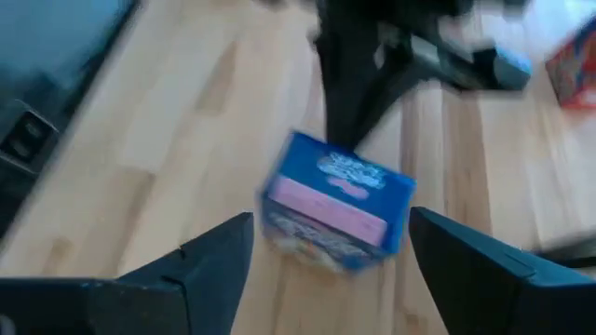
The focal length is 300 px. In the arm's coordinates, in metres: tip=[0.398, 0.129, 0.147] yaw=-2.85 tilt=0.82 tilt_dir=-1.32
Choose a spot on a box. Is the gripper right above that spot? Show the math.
Box: pixel (336, 199)
Going straight down, the gripper lands at: (306, 274)
Offset right in the picture: about 0.008 m
Offset up in the picture: about 0.020 m
Picture right, in the arm's axes = (cos(yaw), sin(yaw)) = (cos(-2.85), sin(-2.85)) = (-0.958, -0.287)
Picture up, in the arm's axes = (-sin(yaw), cos(yaw)) = (0.287, -0.958)
Move = offset right * picture right + offset up * picture up = 0.008 * (-0.958, -0.287) + 0.020 * (0.287, -0.958) = (-0.002, -0.021) m
New position = tip + move = (0.398, 0.129) + (-0.002, -0.021) = (0.396, 0.108) m
Length of the move = sqrt((-0.002)^2 + (-0.021)^2) = 0.021 m
Lined up (within 0.02 m)? 0.021 >= 0.02, so no
